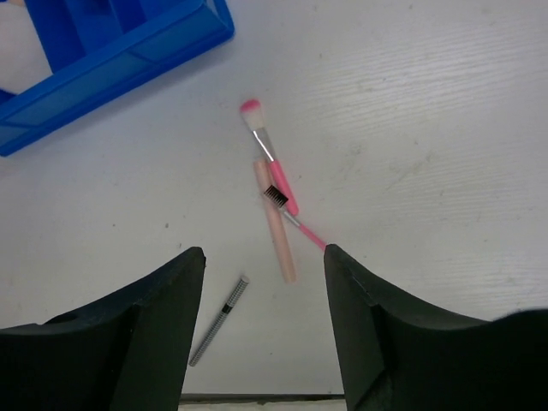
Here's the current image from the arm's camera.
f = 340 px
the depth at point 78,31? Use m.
Its depth is about 0.363 meters.
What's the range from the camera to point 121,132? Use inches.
Looks like 14.8 inches.
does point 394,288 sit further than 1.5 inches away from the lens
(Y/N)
Y
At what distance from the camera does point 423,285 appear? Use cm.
The camera is 32.6 centimeters from point 423,285.
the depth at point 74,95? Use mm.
Estimated at 330 millimeters.
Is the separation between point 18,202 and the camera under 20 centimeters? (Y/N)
N
